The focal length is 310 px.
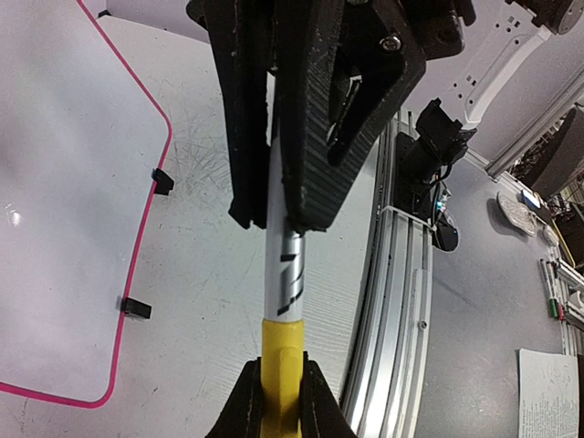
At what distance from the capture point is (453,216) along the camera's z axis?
0.50m

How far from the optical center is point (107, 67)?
276mm

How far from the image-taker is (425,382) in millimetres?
322

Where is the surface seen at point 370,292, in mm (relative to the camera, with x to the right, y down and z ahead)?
(111, 101, 378)

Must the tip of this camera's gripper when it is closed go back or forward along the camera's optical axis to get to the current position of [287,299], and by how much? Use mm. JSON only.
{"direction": "back", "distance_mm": 19}

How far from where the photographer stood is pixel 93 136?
0.25m

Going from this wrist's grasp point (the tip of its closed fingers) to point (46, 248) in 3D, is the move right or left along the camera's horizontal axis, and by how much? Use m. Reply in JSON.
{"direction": "left", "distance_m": 0.180}

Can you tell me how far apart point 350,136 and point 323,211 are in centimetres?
2.3

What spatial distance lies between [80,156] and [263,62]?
0.23 m

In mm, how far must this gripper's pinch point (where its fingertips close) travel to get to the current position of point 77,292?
203

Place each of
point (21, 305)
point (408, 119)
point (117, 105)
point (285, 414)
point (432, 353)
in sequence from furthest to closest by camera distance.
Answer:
1. point (408, 119)
2. point (432, 353)
3. point (117, 105)
4. point (21, 305)
5. point (285, 414)

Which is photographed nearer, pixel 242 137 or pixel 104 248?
pixel 242 137

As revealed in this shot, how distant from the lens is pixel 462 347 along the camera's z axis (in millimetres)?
365

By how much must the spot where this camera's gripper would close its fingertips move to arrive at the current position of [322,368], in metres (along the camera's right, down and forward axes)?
(0.042, 0.118, 0.217)

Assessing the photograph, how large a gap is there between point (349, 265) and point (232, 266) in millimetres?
153

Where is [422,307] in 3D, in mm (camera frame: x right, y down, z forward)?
(186, 127, 376)

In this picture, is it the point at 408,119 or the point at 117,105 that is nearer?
the point at 117,105

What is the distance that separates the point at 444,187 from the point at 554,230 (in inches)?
17.60

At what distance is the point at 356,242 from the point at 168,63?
0.46m

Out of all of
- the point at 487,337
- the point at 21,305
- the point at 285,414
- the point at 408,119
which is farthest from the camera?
the point at 408,119

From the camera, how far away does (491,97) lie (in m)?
0.33

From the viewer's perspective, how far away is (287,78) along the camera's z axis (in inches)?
2.51

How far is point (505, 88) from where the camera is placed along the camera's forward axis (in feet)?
1.64

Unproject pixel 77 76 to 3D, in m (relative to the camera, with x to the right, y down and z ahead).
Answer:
(-0.200, -0.133, 0.235)

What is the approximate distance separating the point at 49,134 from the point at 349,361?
0.38 meters

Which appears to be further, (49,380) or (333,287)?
(333,287)

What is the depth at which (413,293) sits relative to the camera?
0.39 meters
